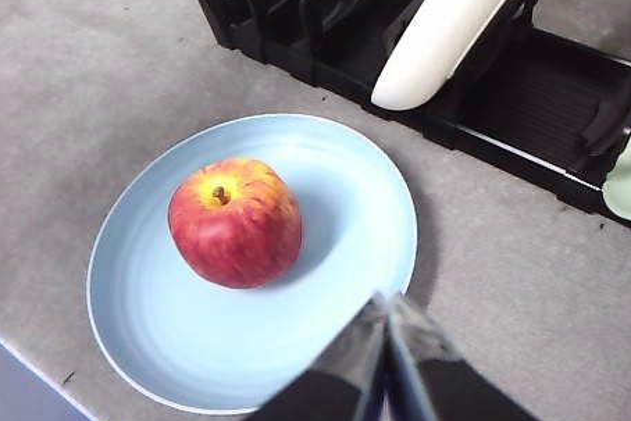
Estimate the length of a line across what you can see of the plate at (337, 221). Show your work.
Actual span ~ 20.1 cm
Opposite edges: (108, 360), (378, 148)
Span in pixels = sqrt((378 - 108)**2 + (360 - 148)**2) = 343 px
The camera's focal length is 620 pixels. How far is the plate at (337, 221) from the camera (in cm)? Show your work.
Distance from the camera = focal length * actual span / span in pixels = 620 * 20.1 / 343 = 36.3 cm
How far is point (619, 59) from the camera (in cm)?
42.9
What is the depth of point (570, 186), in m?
0.383
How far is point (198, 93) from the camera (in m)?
0.481
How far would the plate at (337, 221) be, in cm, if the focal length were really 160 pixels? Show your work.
Distance from the camera = focal length * actual span / span in pixels = 160 * 20.1 / 343 = 9.4 cm
